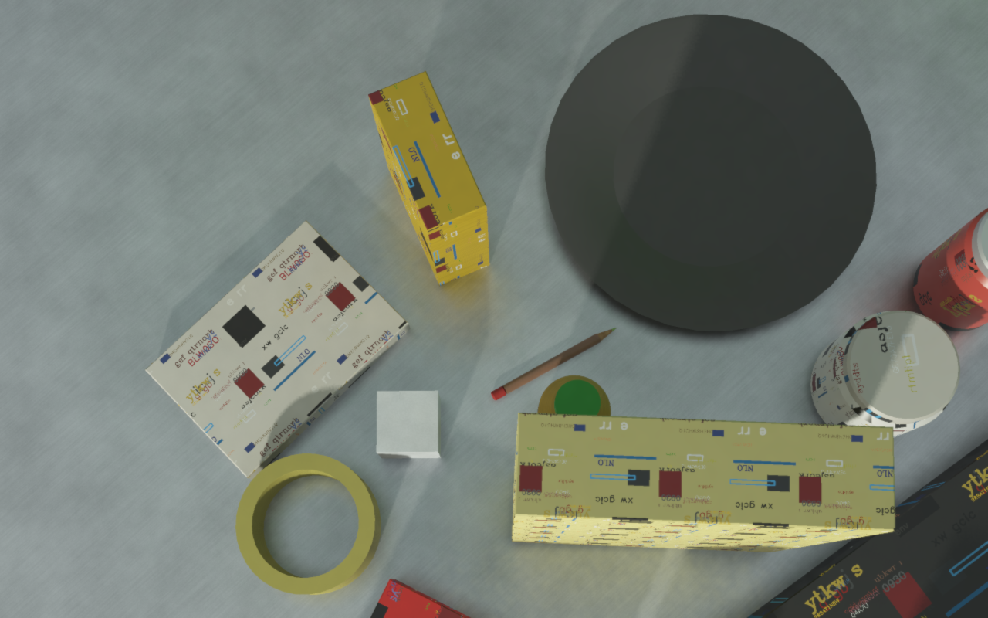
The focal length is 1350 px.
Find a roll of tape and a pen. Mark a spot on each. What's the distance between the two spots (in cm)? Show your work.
Roll of tape: at (259, 505), depth ~ 97.6 cm
Pen: at (549, 365), depth ~ 102.2 cm
Gap across the image ~ 23.4 cm
Depth gap = 102.2 - 97.6 = 4.6 cm
Distance = sqrt(gap across the image**2 + depth gap**2) = sqrt(23.4**2 + 4.6**2) = 23.8 cm
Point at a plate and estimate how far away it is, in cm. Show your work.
Position in the image: (710, 172)
Edge pixels: (545, 172), (875, 172)
Size in pixels = 875 - 545 = 330 px
Actual size ~ 25.4 cm
Distance = focal length * actual size / size in pixels = 1350 * 25.4 / 330 = 103.9 cm
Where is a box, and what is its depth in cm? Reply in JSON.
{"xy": [432, 177], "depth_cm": 89.2}
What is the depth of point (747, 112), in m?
1.07
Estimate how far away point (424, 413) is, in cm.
97.8
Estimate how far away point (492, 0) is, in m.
1.09
